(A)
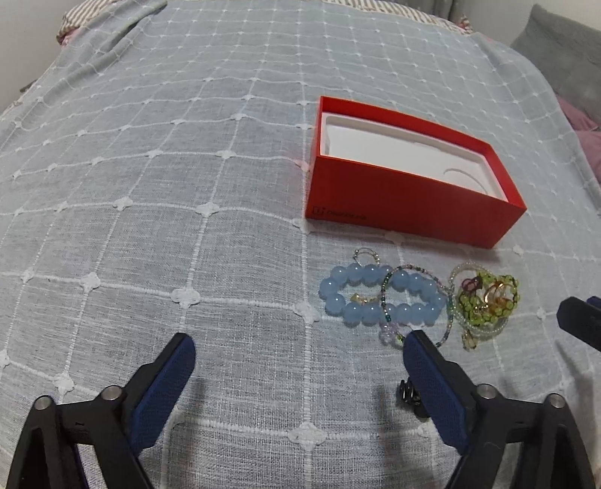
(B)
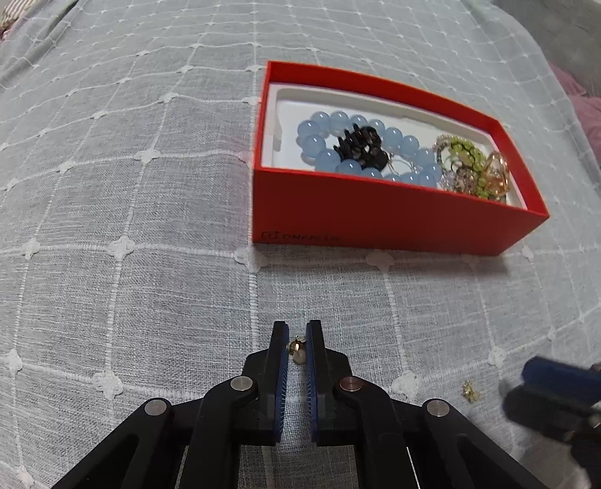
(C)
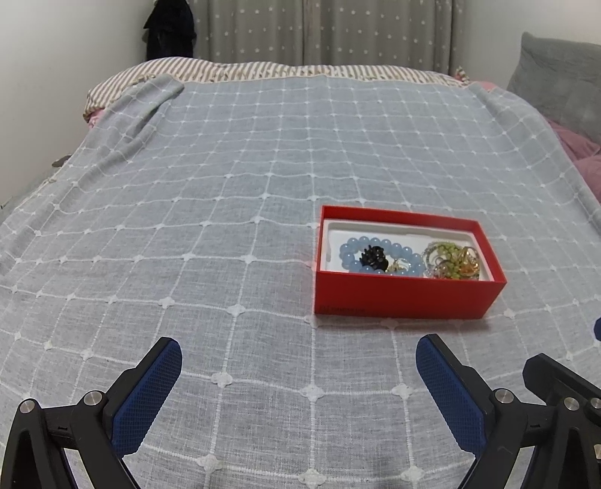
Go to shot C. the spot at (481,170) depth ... 0.53m.
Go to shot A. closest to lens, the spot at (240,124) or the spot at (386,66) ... The spot at (240,124).
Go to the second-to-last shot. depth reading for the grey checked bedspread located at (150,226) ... 0.14m.
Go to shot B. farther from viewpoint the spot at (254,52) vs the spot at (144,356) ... The spot at (254,52).
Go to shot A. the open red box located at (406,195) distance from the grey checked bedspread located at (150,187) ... 0.20m.
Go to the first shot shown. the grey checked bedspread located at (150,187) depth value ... 0.20m.
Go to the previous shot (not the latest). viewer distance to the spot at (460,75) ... 0.37m.
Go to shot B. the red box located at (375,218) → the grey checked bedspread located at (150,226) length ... 0.12m.
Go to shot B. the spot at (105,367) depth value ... 0.10m.
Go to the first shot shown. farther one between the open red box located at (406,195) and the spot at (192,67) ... The spot at (192,67).
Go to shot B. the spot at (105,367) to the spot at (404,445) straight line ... 0.13m.
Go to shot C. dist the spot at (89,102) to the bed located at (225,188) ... 0.79m.
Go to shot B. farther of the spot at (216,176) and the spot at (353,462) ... The spot at (216,176).
